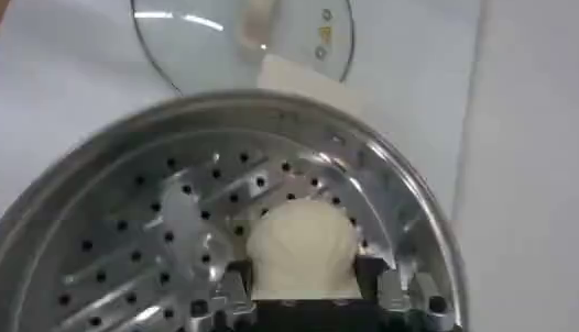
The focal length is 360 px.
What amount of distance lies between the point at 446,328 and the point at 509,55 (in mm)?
535

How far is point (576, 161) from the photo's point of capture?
0.40 metres

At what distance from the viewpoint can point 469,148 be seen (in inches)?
21.57

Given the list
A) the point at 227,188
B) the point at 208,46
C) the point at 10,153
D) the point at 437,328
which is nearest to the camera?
the point at 437,328

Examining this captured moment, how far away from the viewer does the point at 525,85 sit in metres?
0.49

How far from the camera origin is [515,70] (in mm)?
513

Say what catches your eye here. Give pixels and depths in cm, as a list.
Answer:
- cream-white baozi (303, 246): 18.9 cm
- perforated tray (110, 292): 23.2 cm
- cover (248, 18): 40.8 cm

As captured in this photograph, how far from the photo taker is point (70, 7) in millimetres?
395

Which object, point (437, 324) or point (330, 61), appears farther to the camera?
point (330, 61)

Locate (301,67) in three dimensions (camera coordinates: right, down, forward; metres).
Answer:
(0.008, -0.067, 0.248)

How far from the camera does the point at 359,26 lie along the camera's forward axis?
0.52 meters

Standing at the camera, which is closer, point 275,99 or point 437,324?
point 437,324

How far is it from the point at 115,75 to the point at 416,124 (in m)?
0.40

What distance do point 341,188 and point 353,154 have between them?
0.143 ft

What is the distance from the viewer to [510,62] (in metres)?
0.53

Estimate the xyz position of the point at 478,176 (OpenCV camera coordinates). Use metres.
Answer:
(0.275, 0.015, 0.520)

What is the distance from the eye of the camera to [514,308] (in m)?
0.41

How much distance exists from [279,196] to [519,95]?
0.41m
